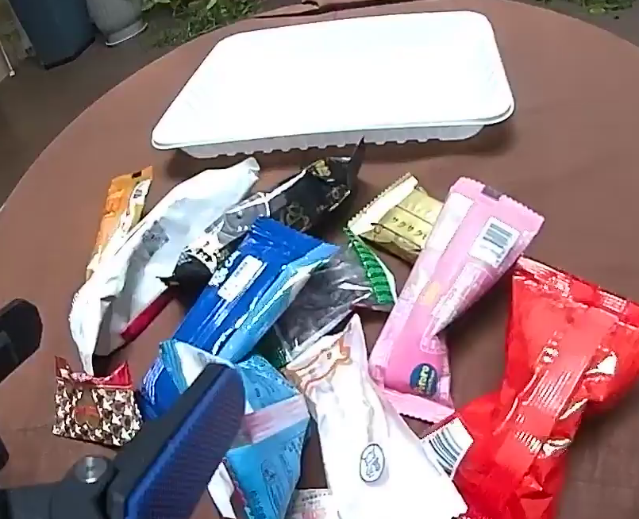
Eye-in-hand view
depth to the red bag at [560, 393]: 148 mm.
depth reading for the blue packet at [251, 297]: 212 mm.
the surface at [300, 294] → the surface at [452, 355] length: 77 mm.
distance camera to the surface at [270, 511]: 151 mm.
